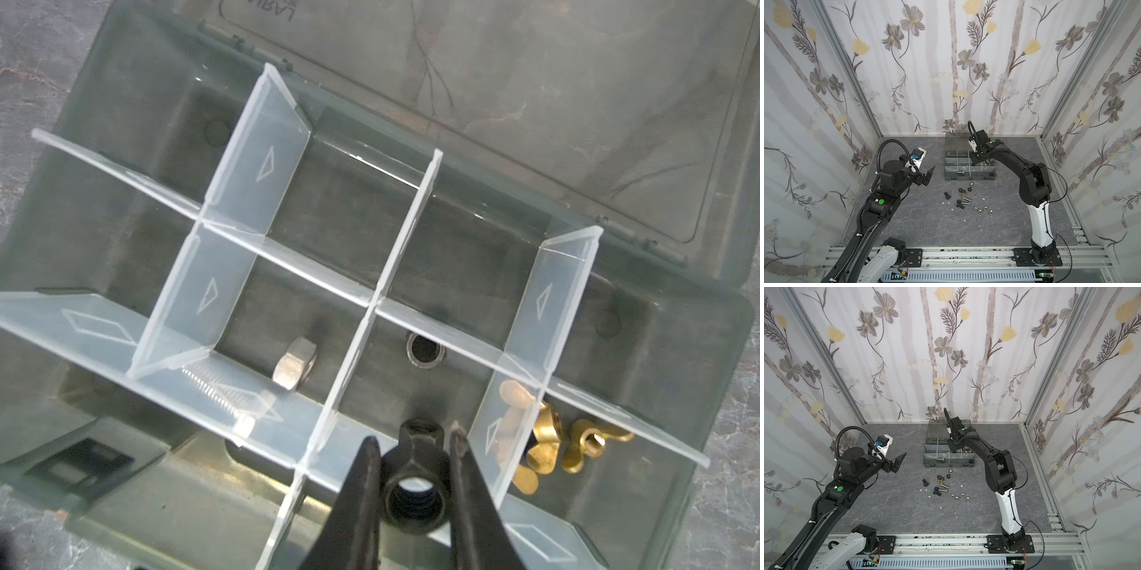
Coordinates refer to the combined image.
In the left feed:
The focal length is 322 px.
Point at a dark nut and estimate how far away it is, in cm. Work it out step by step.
Location: (424, 352)
Opposite edges: (406, 345), (441, 361)
Size in pixels = √((441 − 406)² + (361 − 345)²) = 38 px
Actual size ≈ 2.0 cm
Depth = focal length × actual size ÷ size in pixels = 322 × 2.0 ÷ 38 = 16.9 cm
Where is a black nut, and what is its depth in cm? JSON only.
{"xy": [411, 520], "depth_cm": 8.9}
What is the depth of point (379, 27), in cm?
18.5
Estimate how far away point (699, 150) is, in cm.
18.6
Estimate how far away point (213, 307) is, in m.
0.16
